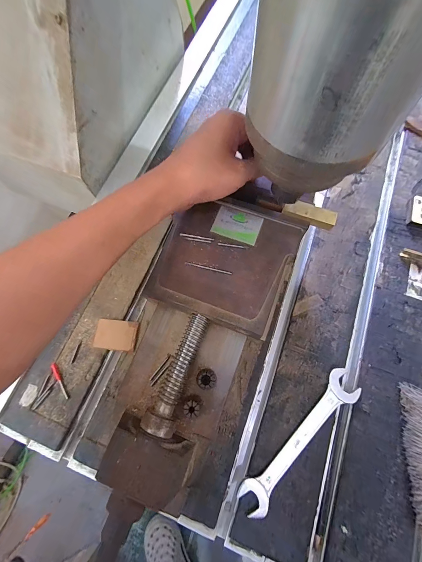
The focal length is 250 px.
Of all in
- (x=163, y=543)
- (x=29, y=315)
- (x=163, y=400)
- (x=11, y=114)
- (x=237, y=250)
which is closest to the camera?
(x=29, y=315)

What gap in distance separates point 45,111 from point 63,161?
0.065m

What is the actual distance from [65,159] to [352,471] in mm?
562

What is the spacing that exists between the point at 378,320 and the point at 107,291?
0.378 m

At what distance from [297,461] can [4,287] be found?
0.336 meters

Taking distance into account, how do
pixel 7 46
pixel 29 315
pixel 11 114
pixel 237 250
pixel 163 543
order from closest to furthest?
1. pixel 29 315
2. pixel 237 250
3. pixel 7 46
4. pixel 11 114
5. pixel 163 543

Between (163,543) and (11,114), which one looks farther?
(163,543)

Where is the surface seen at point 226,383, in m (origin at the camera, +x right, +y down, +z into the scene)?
(0.016, 0.107, 0.266)

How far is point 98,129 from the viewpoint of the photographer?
39.4cm

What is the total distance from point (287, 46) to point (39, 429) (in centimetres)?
42.8

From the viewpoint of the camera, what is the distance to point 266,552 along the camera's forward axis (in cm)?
27.2

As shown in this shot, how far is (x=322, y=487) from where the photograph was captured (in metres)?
0.292

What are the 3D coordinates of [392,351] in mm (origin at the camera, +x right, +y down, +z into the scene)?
(237, 92, 333)

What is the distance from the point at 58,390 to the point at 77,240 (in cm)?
24.0

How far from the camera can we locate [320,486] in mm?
291

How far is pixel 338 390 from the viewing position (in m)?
0.313

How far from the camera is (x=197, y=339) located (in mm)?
259

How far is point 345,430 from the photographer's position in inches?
12.12

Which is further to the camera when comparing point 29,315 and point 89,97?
point 89,97

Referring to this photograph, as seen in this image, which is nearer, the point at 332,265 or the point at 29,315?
the point at 29,315

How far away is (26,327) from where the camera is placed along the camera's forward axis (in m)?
0.176

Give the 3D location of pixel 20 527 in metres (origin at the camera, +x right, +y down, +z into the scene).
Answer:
(-0.686, 0.887, 0.917)

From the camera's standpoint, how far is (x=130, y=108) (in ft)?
1.451
